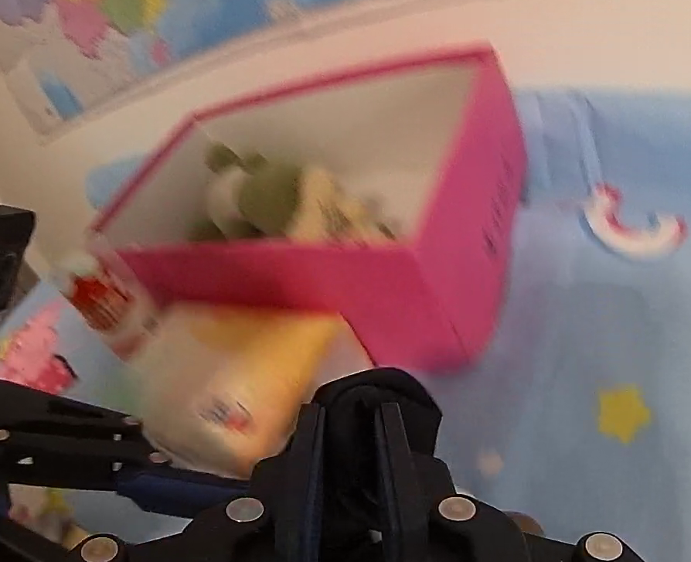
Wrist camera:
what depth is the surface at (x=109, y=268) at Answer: 25.0 cm.
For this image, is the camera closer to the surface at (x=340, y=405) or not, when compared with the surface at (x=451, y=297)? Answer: Yes.
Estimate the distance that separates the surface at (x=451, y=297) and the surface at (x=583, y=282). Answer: 9.5 cm.
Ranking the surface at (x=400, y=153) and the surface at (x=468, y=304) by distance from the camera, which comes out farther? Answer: The surface at (x=400, y=153).
